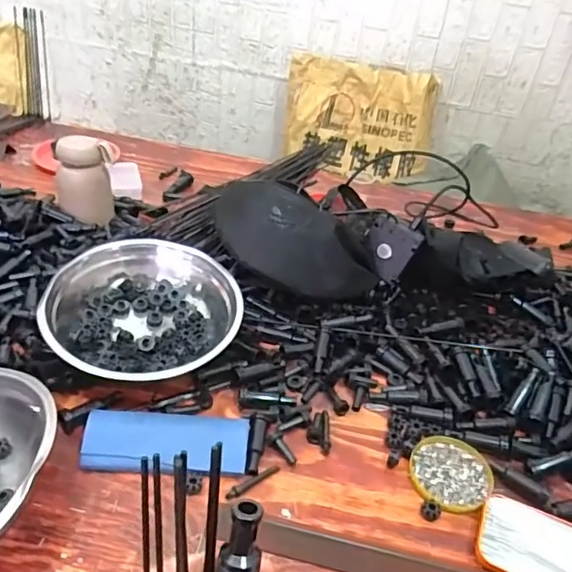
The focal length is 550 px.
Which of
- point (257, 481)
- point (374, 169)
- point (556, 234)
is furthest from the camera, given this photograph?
point (374, 169)

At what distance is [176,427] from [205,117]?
1659 millimetres

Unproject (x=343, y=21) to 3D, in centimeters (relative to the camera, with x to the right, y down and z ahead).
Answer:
(18.4, -84.6, 175.4)

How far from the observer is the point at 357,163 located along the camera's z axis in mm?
1755

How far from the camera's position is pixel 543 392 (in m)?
0.64

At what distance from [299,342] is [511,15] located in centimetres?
148.0

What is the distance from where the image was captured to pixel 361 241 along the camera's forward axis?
0.78 meters

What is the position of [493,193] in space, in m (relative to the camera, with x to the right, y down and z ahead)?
(0.642, -0.287, 1.692)

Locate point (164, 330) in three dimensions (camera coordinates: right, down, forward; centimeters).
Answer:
(-15.1, 5.5, 67.9)

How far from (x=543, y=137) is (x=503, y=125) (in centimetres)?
14.4

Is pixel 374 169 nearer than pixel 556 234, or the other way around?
pixel 556 234

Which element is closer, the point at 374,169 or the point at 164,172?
the point at 164,172

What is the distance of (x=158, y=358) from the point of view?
0.62 metres

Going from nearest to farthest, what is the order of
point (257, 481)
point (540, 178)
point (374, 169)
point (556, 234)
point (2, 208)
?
1. point (257, 481)
2. point (2, 208)
3. point (556, 234)
4. point (374, 169)
5. point (540, 178)

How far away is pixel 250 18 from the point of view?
180.8cm

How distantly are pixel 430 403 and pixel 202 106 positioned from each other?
1.66 m

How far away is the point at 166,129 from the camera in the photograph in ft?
6.91

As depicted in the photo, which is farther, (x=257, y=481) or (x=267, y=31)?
(x=267, y=31)

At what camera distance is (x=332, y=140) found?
1746 millimetres

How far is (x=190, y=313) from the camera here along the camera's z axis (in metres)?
0.70

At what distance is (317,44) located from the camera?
71.31 inches

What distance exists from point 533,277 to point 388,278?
228 millimetres

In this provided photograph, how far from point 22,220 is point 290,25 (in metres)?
1.31
